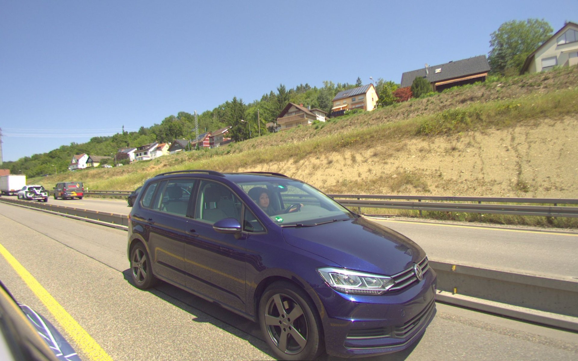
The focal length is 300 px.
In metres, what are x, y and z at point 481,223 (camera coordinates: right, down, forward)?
(6.52, 1.41, 9.93)

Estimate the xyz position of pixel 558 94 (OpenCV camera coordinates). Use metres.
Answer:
(16.06, -4.82, 17.60)

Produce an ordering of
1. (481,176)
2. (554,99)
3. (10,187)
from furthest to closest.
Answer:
(10,187), (554,99), (481,176)

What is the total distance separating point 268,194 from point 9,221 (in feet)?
47.9

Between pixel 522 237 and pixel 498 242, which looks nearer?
pixel 498 242

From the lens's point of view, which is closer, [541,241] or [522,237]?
[541,241]

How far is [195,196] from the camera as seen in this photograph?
345 cm

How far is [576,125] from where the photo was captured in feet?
49.7

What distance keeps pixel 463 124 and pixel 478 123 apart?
85 centimetres

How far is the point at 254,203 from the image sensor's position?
4587 millimetres

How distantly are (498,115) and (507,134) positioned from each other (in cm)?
229

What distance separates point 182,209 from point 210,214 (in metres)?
1.29

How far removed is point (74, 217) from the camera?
1356 centimetres

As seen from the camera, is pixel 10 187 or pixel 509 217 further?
pixel 10 187

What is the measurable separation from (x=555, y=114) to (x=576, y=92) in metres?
2.42

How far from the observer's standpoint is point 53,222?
1275 cm

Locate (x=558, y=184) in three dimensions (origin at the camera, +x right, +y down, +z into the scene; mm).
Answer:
(11532, 201, 12626)

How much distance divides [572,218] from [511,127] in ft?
34.5

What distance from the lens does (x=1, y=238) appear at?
8786mm

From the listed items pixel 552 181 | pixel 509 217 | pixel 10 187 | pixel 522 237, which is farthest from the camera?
pixel 10 187

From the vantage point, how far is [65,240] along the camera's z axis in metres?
8.34

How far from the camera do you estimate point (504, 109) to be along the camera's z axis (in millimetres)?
18708

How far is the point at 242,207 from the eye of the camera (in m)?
4.78
